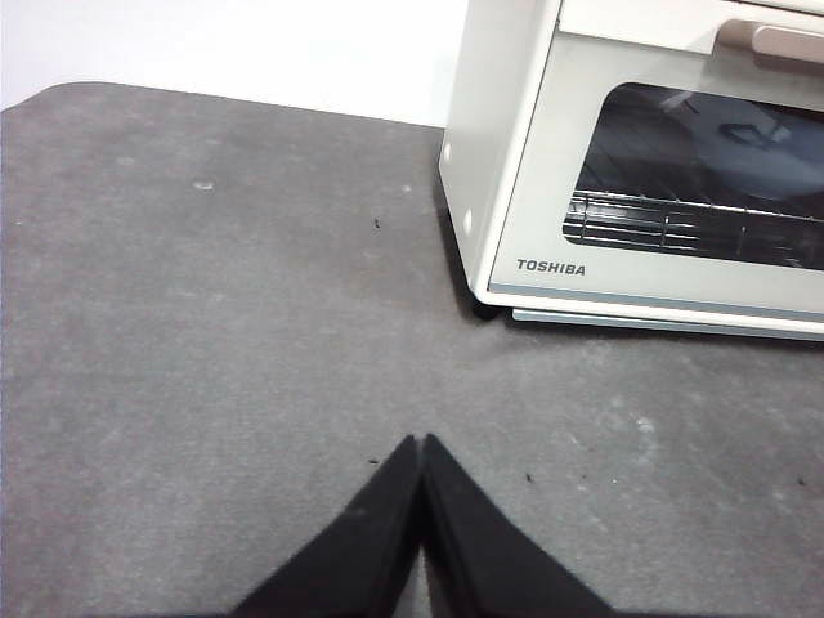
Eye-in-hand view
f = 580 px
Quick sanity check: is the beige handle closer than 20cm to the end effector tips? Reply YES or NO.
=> NO.
